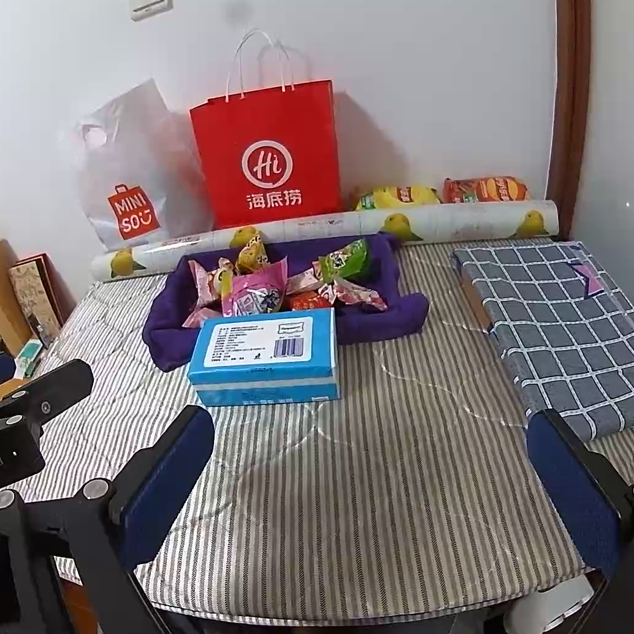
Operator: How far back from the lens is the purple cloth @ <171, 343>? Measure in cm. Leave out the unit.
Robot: 42.7
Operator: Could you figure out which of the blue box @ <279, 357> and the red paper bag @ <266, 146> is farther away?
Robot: red paper bag
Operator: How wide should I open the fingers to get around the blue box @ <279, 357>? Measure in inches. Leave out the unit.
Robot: 3.8
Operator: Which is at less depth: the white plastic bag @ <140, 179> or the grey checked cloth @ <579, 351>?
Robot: grey checked cloth
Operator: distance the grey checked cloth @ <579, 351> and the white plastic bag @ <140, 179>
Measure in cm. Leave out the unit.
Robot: 68.6
